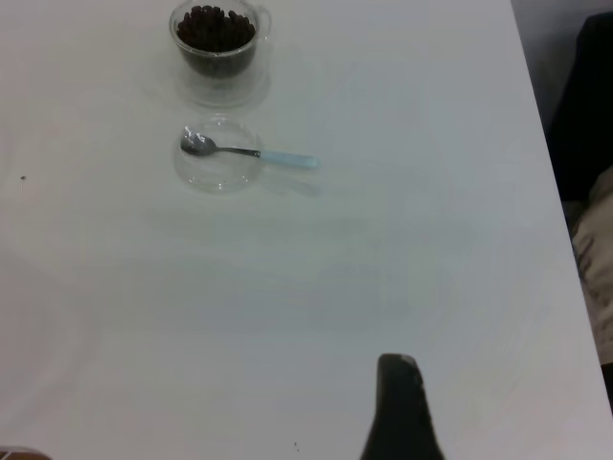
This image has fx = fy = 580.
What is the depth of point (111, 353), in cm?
46.0
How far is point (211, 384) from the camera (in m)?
0.452
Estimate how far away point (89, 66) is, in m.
0.609
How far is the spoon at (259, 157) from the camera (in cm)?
56.6
